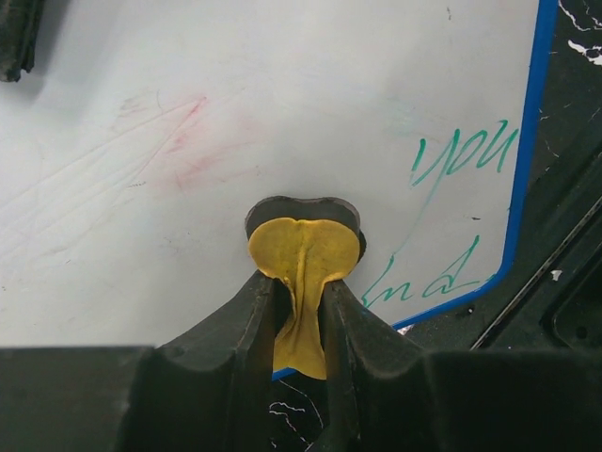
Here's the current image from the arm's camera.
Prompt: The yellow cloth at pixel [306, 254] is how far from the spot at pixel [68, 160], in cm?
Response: Best guess: 7.0 cm.

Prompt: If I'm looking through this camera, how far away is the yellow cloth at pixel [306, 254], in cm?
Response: About 12.4 cm from the camera.

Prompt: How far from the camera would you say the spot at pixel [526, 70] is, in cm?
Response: Maybe 12.2 cm.

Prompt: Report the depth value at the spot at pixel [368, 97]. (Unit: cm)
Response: Estimated at 11.7 cm.

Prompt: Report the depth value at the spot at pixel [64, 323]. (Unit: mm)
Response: Around 133 mm.

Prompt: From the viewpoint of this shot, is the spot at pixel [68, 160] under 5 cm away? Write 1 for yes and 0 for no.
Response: 0

